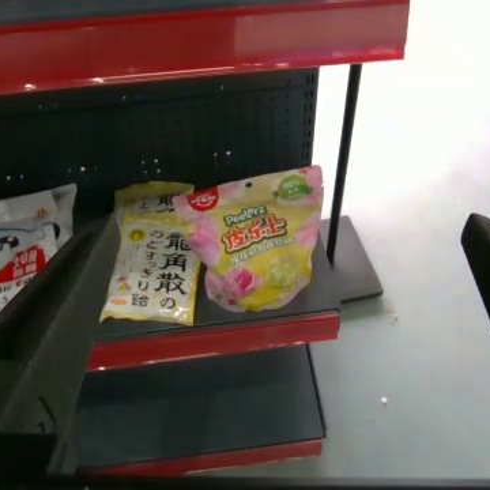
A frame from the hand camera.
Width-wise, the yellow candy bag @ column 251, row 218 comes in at 15.1 cm.
